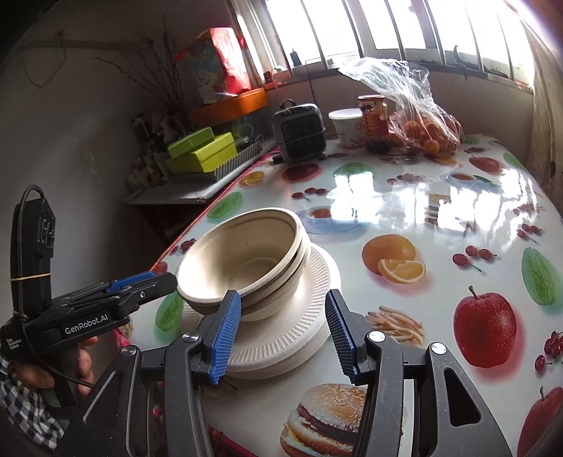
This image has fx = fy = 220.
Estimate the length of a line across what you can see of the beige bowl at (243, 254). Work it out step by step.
Actual size: about 12.2 cm
Edge pixels: (177, 287), (302, 225)
Size in pixels = sqrt((302 - 177)^2 + (287 - 225)^2) = 140 px
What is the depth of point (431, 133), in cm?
35.0
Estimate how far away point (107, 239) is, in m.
0.848
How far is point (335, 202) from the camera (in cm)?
33.7
